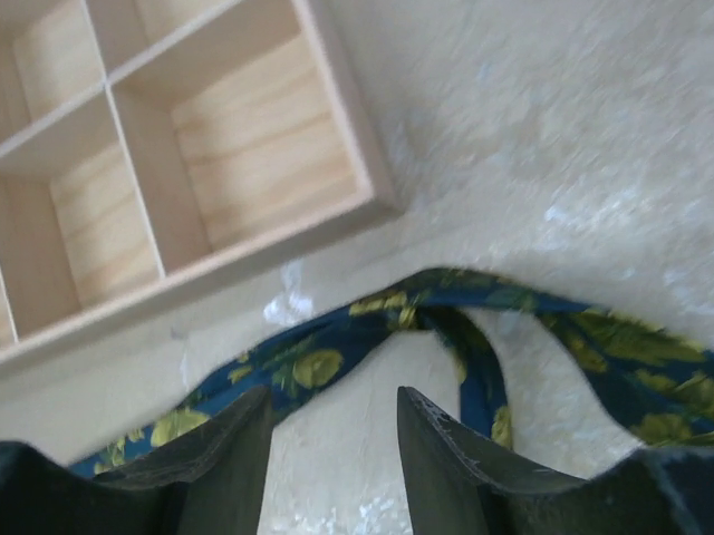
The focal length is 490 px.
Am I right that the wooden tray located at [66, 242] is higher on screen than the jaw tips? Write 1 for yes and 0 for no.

1.

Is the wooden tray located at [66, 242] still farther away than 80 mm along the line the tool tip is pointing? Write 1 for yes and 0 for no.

1

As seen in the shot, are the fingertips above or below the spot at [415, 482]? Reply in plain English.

The fingertips appear above the spot at [415, 482] in the shot.

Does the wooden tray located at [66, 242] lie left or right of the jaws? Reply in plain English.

Relative to the end effector, the wooden tray located at [66, 242] falls on the left.

